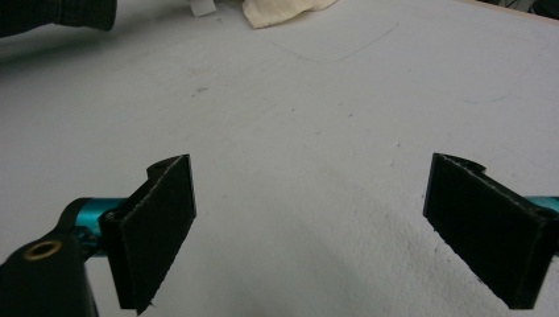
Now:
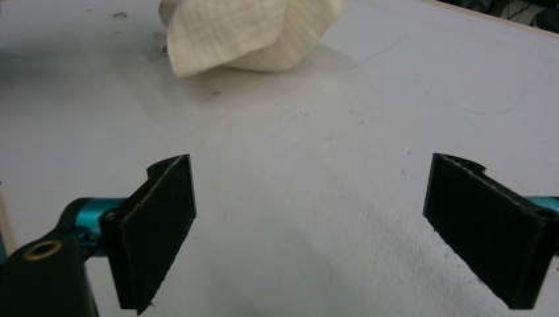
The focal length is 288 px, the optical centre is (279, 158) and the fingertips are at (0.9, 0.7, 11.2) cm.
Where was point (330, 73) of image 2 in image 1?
[318, 65]
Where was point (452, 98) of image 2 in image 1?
[444, 87]
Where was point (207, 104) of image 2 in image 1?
[192, 100]
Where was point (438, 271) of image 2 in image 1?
[427, 266]
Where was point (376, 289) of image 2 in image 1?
[362, 287]
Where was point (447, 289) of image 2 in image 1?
[436, 285]
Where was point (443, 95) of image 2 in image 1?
[435, 85]
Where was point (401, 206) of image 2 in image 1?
[390, 200]
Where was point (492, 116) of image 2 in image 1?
[485, 105]
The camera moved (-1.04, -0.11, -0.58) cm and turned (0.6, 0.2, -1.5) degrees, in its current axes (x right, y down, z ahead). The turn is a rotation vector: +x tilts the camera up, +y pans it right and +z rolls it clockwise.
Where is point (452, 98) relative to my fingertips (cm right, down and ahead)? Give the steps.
In image 1: (444, 87)
Lens distortion: small
Corrected for the turn = (444, 87) rotated by (-0.6, -0.2, 1.5) degrees = (444, 95)
Shift in x = 444 − 452 = -8 px, too small to triangulate
Estimated depth ≈ 24.6 cm
Right of the camera ≈ 15.0 cm
Down from the camera ≈ -5.1 cm
From the fingertips = (right, down, depth) − fingertips = (15.0, -5.1, 24.6) − (0.9, 0.7, 11.2) = (14.1, -5.8, 13.4) cm
If I closed now, would that point be between the fingertips? no
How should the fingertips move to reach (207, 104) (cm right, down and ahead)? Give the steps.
In image 1: (192, 100)
Lens distortion: small
Corrected for the turn = (192, 100) rotated by (-0.6, -0.2, 1.5) degrees = (193, 101)
Shift in x = 193 − 207 = -14 px
Pixels from centre = 193 − 279 = -86 px
Depth = (focal length × move right − pixels from centre × move ahead) / shift = (288 × (-1.04) − (-86) × (-0.58)) / (-14) = (-299.52 − 49.88) / (-14) = -349.4 / (-14) = 25.0 cm
Right of the camera = (x − centre x) × depth / focal length = (207 − 279) × 25.0 / 288 = -6.2 cm
Down from the camera = (y − centre y) × depth / focal length = (104 − 158) × 25.0 / 288 = -4.7 cm
From the fingertips = (right, down, depth) − fingertips = (-6.2, -4.7, 25.0) − (0.9, 0.7, 11.2) = (-7.1, -5.4, 13.8) cm
If I closed now, would that point be between the fingertips? no
